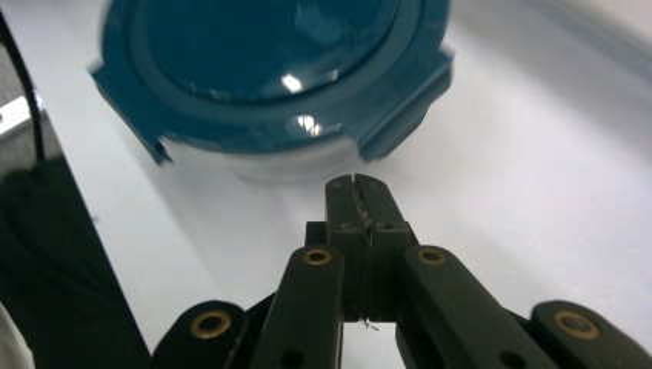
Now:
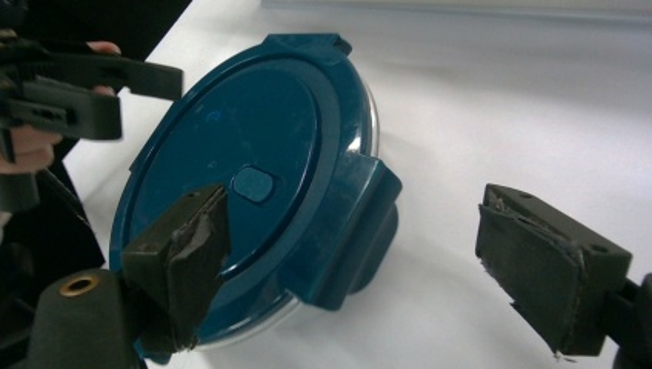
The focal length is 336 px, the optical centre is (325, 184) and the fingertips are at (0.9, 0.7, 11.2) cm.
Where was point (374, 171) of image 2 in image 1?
[444, 64]
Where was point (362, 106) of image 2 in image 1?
[446, 6]
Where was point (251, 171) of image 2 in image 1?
[318, 13]
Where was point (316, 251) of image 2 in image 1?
[381, 101]
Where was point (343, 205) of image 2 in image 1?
[413, 75]
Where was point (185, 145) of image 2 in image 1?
out of view
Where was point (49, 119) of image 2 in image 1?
out of view
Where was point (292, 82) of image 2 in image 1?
out of view
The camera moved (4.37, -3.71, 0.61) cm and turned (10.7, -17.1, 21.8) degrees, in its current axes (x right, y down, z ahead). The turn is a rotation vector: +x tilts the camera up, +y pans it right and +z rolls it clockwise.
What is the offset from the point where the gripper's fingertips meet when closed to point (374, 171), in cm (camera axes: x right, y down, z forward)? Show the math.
Same point in image 1: (444, 64)
Lens distortion: small
With the camera's turn undone = (444, 64) rotated by (-10.7, 17.1, -21.8) degrees = (510, 61)
Parallax in x = 510 - 374 = 136 px
Pixels from centre = 510 - 325 = 185 px
Depth = (focal length * move right - pixels from centre * move ahead) / parallax = (336 * 4.37 - 185 * 0.61) / 136 = (1468.32 - 112.85) / 136 = 1355.47 / 136 = 10.0 cm
Right of the camera = (x - centre x) * depth / focal length = (374 - 325) * 10.0 / 336 = 1.5 cm
Down from the camera = (y - centre y) * depth / focal length = (171 - 184) * 10.0 / 336 = -0.4 cm
Offset = (right, down, depth) - fingertips = (1.5, -0.4, 10.0) - (0.9, 0.7, 11.2) = (0.6, -1.1, -1.2) cm
Would closing now pinch that exact spot? maybe
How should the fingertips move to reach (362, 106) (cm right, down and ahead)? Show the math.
Same point in image 1: (446, 6)
Lens distortion: small
With the camera's turn undone = (446, 6) rotated by (-10.7, 17.1, -21.8) degrees = (484, 11)
Parallax in x = 484 - 362 = 122 px
Pixels from centre = 484 - 325 = 159 px
Depth = (focal length * move right - pixels from centre * move ahead) / parallax = (336 * 4.37 - 159 * 0.61) / 122 = (1468.32 - 96.99) / 122 = 1371.33 / 122 = 11.2 cm
Right of the camera = (x - centre x) * depth / focal length = (362 - 325) * 11.2 / 336 = 1.2 cm
Down from the camera = (y - centre y) * depth / focal length = (106 - 184) * 11.2 / 336 = -2.6 cm
Offset = (right, down, depth) - fingertips = (1.2, -2.6, 11.2) - (0.9, 0.7, 11.2) = (0.3, -3.3, 0.0) cm
Would closing now pinch that exact spot? no
